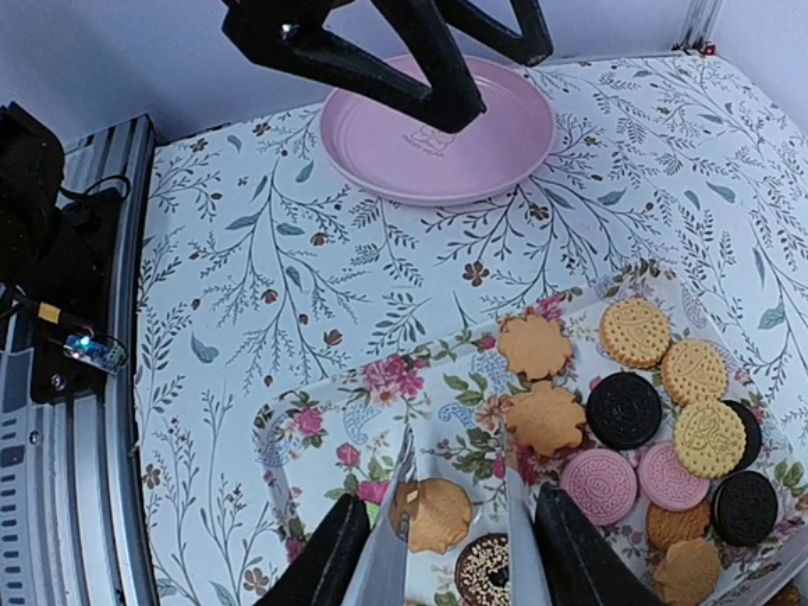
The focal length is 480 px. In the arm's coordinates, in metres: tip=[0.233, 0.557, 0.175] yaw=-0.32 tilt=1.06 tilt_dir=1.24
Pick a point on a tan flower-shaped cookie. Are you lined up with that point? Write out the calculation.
Tan flower-shaped cookie: pixel (546, 418)
Where the gripper would land if it went straight down: (445, 542)
Error right in the picture ≈ 0.056 m
Error up in the picture ≈ 0.065 m
Picture right, in the arm's axes = (cos(yaw), sin(yaw)) = (cos(-0.32), sin(-0.32)) = (0.949, -0.315)
Picture up, in the arm's axes = (-sin(yaw), cos(yaw)) = (0.315, 0.949)
Move = error right × picture right + error up × picture up = 0.056 × (0.949, -0.315) + 0.065 × (0.315, 0.949) = (0.074, 0.044) m
Target = tip + move = (0.233, 0.557) + (0.074, 0.044) = (0.307, 0.601) m
Length of the move = √(0.074² + 0.044²) = 0.086 m
Lined up (within 0.02 m)? 0.086 ≥ 0.02, so no
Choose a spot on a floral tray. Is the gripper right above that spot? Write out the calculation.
Floral tray: pixel (329, 439)
Where the gripper would land if it went straight down: (445, 542)
Error right in the picture ≈ -0.066 m
Error up in the picture ≈ 0.058 m
Picture right, in the arm's axes = (cos(yaw), sin(yaw)) = (cos(-0.32), sin(-0.32)) = (0.949, -0.315)
Picture up, in the arm's axes = (-sin(yaw), cos(yaw)) = (0.315, 0.949)
Move = error right × picture right + error up × picture up = -0.066 × (0.949, -0.315) + 0.058 × (0.315, 0.949) = (-0.044, 0.076) m
Target = tip + move = (0.233, 0.557) + (-0.044, 0.076) = (0.189, 0.633) m
Length of the move = √((-0.044)² + 0.076²) = 0.088 m
Lined up (within 0.02 m)? 0.088 ≥ 0.02, so no
